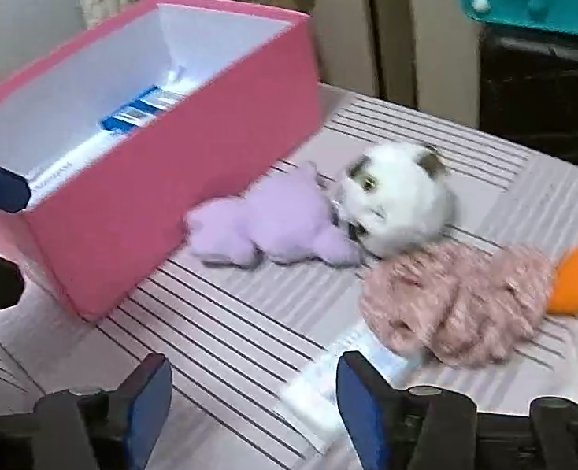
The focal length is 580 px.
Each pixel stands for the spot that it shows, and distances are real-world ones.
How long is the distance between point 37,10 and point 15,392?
149.3 centimetres

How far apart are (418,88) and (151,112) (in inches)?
35.32

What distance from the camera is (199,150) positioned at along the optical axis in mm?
417

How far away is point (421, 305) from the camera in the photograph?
31.3 cm

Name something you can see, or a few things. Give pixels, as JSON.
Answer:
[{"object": "tissue pack", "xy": [330, 381]}]

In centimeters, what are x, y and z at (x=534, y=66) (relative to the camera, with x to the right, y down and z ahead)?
(40.4, -27.4, 87.9)

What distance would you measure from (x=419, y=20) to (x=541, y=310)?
3.307 ft

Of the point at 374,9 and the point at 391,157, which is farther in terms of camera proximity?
the point at 374,9

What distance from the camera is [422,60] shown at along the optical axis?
125.0 centimetres

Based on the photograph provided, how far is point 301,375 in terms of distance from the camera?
32.0cm

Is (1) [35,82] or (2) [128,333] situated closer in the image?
(2) [128,333]

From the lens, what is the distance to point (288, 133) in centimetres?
49.4

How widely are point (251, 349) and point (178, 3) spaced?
0.369 meters

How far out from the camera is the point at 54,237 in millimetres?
343

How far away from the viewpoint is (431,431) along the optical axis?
8.7 centimetres

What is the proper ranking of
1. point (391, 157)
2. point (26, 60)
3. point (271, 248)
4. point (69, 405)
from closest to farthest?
point (69, 405)
point (391, 157)
point (271, 248)
point (26, 60)

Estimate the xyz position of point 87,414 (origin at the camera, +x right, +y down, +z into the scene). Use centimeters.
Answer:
(-3.8, 3.4, 10.3)

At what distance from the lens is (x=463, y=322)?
11.88 inches
